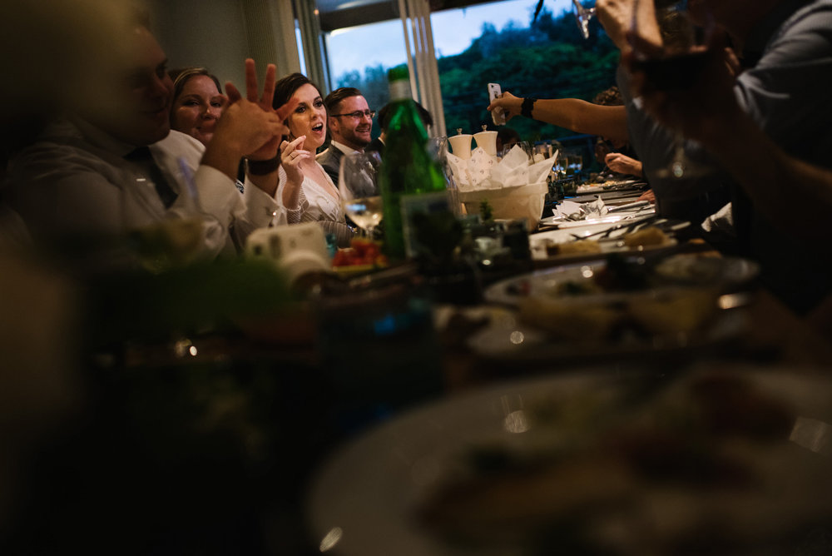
Next, the distance between the fork located at column 616, row 227 and the white plate located at column 598, row 220. I need it in cm. Just the number.

27

What's the camera's distance to the white plate located at column 598, row 220, in cm? Just the number.

204

Estimate how far from the lens the fork located at column 616, row 227 is. I need it in cm. Just the number.

177

Give me the range from the camera to the wine glass located at column 361, row 190. I need it in cm. Just the number.

160

Looking at this photo, what's the depth of the green glass bottle, in cm? Just the number.

160

